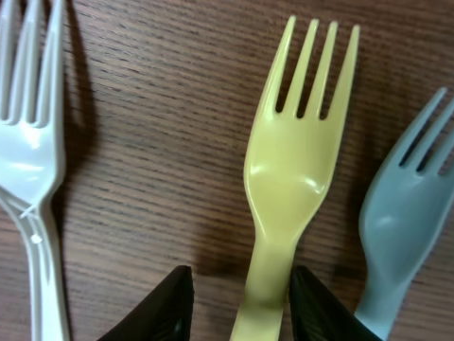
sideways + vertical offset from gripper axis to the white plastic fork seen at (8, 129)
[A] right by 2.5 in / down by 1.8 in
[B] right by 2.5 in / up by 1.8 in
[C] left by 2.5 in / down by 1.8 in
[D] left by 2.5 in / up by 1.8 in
D
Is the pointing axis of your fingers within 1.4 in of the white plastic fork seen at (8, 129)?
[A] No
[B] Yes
A
